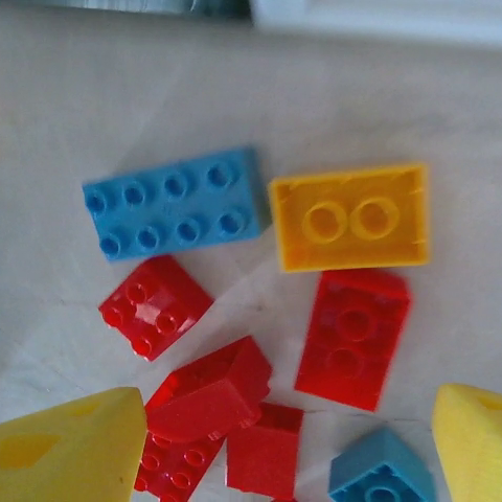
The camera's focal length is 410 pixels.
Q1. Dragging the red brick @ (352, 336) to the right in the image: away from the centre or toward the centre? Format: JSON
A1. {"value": "away from the centre"}

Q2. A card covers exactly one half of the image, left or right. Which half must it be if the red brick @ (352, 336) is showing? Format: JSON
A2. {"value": "left"}

